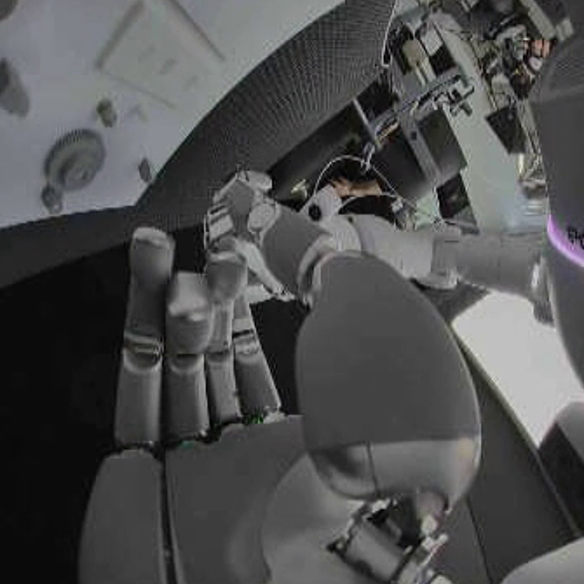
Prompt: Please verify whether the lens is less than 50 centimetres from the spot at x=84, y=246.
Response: Yes

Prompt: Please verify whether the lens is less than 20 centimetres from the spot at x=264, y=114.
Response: No

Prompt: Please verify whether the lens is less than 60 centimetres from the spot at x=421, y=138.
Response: No

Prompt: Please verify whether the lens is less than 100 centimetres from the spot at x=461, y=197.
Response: No

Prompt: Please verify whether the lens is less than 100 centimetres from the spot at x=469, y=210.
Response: No

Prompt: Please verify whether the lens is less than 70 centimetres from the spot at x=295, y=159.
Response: No

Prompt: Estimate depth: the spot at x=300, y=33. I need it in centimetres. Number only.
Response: 22.6

